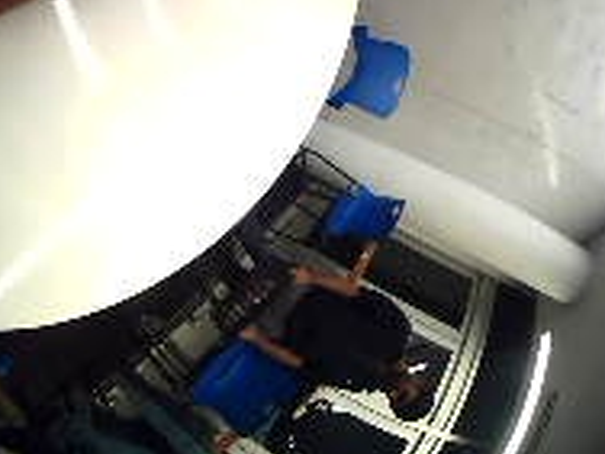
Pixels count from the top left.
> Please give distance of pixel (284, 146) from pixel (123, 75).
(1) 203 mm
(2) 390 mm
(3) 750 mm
2
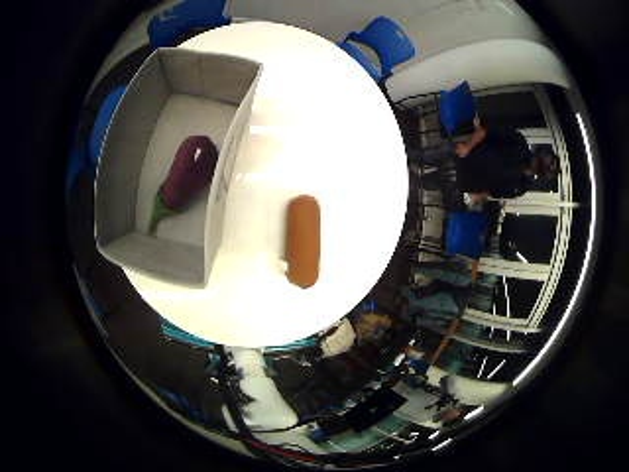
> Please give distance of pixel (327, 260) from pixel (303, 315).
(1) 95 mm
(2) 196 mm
2
